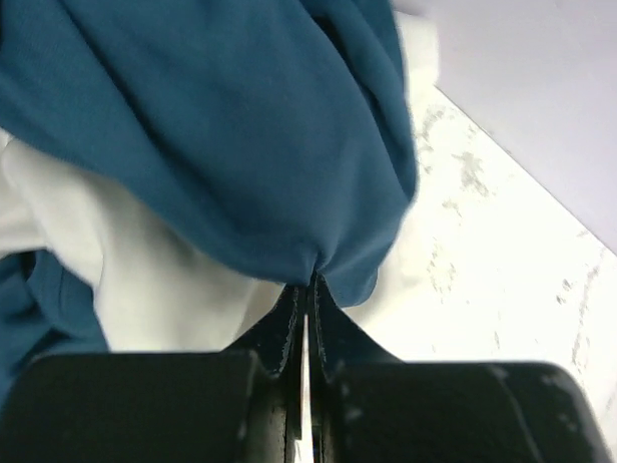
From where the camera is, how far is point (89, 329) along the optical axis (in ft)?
0.48

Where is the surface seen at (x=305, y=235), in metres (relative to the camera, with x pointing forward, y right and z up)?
(0.129, -0.001, -0.001)

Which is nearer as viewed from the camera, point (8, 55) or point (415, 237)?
point (8, 55)

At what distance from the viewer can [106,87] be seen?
110 millimetres

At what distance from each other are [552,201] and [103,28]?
1.005 feet

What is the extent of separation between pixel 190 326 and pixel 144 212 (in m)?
0.04

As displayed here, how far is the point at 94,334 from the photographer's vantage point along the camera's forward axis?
0.15m

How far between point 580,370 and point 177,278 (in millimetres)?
358

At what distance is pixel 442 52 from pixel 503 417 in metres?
0.22

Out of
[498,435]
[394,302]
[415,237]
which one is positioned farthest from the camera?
[415,237]

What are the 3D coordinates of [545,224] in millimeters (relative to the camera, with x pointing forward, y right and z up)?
(294, 180, 5)

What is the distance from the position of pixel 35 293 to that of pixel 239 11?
117 mm

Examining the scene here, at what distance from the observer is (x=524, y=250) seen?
0.29 meters

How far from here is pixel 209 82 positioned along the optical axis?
117 mm

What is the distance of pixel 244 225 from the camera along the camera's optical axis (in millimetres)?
128

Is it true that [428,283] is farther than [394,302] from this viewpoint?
Yes

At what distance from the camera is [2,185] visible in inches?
5.17

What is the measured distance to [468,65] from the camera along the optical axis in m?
0.21

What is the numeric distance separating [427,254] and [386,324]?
0.174 ft

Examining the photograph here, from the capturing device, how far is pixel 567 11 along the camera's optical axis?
185 millimetres

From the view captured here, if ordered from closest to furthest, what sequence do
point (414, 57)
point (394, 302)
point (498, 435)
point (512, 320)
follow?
1. point (498, 435)
2. point (414, 57)
3. point (394, 302)
4. point (512, 320)

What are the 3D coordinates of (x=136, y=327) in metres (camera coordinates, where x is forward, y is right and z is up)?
(0.131, -0.058, -0.032)

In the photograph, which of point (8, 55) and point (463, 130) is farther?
point (463, 130)
